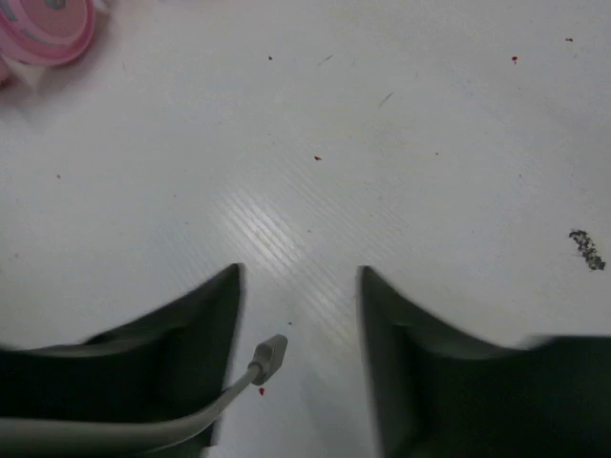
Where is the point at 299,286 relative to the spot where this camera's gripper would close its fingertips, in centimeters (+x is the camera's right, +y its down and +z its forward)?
(-0.4, 2.1, 9.9)

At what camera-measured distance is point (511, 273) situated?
0.237m

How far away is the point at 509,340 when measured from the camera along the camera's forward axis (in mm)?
223

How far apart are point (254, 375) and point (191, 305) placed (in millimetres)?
141

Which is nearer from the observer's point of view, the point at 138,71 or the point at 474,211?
the point at 474,211

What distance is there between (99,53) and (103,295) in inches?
9.04

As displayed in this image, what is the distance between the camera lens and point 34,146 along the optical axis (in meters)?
0.313

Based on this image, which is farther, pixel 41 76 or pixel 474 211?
pixel 41 76

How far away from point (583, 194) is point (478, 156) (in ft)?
0.237

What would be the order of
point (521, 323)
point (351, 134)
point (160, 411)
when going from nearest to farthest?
point (160, 411) < point (521, 323) < point (351, 134)

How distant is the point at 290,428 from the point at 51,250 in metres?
0.217

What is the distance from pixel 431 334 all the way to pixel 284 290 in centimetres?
17.5

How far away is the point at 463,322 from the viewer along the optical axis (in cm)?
23.0

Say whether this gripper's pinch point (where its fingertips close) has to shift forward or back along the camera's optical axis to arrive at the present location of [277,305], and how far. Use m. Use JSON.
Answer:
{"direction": "forward", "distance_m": 0.096}

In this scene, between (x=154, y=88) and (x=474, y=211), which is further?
(x=154, y=88)

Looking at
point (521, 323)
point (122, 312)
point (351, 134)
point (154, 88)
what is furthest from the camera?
point (154, 88)

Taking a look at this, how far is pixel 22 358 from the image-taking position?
0.040 metres

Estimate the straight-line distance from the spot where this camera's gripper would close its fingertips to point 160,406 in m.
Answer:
0.085

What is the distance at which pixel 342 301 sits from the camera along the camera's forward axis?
24.2 centimetres

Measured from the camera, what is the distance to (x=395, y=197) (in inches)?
10.38

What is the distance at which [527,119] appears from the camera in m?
0.275

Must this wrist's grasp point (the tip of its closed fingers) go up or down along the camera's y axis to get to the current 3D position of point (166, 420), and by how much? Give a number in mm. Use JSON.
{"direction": "down", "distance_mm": 18}

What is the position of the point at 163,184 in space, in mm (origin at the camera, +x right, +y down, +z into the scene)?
(-115, -32, 287)

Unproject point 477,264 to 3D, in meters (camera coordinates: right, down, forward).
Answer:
(0.106, 0.025, 0.241)

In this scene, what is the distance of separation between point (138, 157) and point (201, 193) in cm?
6.6

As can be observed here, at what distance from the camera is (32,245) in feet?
0.917

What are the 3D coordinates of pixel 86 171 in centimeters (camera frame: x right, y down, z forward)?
(-18.3, -4.4, 29.9)
